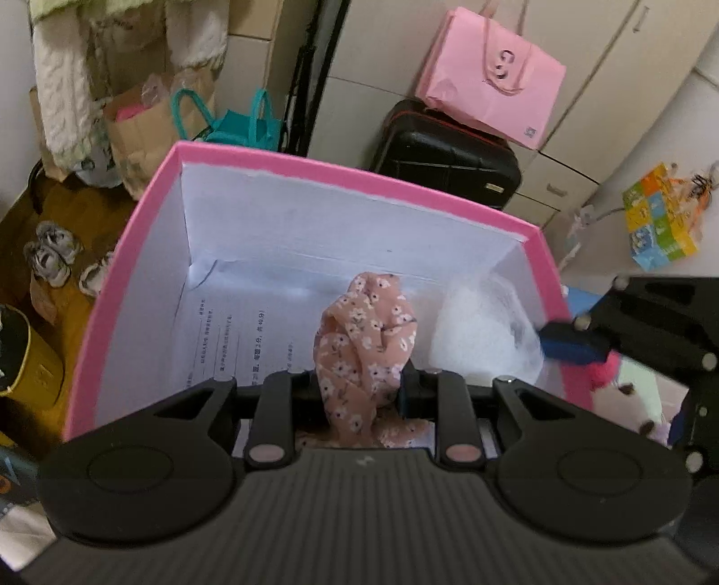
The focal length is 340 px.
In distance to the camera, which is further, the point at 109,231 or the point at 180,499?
the point at 109,231

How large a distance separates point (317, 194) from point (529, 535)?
15.7cm

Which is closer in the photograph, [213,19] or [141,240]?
[141,240]

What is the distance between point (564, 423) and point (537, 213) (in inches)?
50.44

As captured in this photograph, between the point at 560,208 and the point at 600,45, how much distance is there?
0.661 metres

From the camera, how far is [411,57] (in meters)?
0.702

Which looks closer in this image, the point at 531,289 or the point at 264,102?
the point at 531,289

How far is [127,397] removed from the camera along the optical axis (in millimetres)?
101

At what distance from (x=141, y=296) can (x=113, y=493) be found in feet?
0.308

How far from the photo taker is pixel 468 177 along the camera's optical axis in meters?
0.748

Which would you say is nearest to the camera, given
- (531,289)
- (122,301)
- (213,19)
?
(122,301)

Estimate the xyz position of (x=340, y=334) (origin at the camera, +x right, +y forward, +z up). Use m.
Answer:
(-0.008, 0.114, -0.019)

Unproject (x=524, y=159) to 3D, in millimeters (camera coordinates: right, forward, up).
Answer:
(523, 950, 380)

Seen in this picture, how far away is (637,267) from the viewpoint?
2.584ft

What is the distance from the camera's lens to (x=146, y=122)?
1.961 feet

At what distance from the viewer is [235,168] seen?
145mm

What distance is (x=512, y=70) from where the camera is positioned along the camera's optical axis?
617 millimetres

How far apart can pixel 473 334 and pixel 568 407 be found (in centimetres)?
5.1

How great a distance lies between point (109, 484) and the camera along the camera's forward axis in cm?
4.0

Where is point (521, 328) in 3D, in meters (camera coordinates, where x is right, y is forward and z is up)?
(0.066, 0.127, -0.021)

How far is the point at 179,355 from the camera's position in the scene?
17.6 cm

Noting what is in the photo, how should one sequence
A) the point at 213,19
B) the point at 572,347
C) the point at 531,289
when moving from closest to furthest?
the point at 572,347 → the point at 531,289 → the point at 213,19

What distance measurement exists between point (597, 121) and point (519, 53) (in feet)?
1.362
